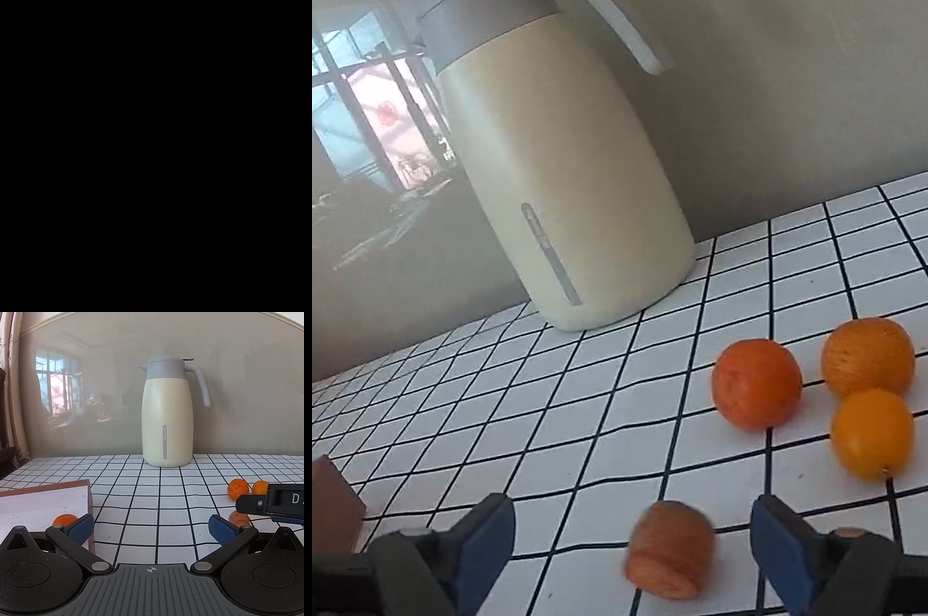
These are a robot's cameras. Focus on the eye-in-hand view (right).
1. Does a 0.5 in opening suffice to grasp the small reddish-orange fruit at (x=671, y=551) across its width?
no
2. Could you tell me how far apart the small reddish-orange fruit at (x=671, y=551) and the smaller yellow-orange fruit at (x=871, y=432) really are in inches?
3.0 in
